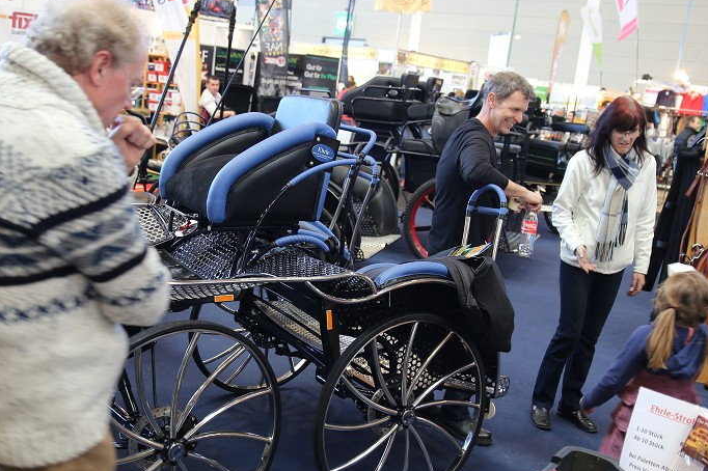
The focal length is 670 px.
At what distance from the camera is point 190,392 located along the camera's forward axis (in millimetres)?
3328

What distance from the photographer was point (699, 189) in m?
4.22

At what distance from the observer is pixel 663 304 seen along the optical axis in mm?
2705

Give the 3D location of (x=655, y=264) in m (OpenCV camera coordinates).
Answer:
(1.98, 0.20, 4.67)

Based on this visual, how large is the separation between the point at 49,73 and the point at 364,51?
529 inches

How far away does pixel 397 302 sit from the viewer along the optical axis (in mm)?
2510

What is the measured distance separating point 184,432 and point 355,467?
105cm

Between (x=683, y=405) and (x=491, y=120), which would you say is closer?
(x=683, y=405)

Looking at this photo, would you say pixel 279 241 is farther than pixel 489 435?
No

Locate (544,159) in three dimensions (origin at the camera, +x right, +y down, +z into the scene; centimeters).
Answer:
(230, -92, 851)

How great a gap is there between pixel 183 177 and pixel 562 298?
185 cm

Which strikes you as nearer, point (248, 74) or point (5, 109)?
point (5, 109)

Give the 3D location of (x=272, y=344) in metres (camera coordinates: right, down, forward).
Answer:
(-0.33, 0.45, 2.71)

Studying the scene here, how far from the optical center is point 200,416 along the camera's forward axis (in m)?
3.00

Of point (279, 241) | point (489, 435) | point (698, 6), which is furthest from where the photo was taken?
point (698, 6)

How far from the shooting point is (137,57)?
4.31 feet

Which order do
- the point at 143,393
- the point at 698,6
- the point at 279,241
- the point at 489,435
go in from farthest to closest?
1. the point at 698,6
2. the point at 489,435
3. the point at 279,241
4. the point at 143,393

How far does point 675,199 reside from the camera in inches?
177

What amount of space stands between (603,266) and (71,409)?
267cm

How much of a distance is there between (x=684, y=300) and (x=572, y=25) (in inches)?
606

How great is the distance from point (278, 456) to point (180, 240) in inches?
40.8

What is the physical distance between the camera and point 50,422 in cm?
120

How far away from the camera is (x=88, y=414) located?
1.24 metres
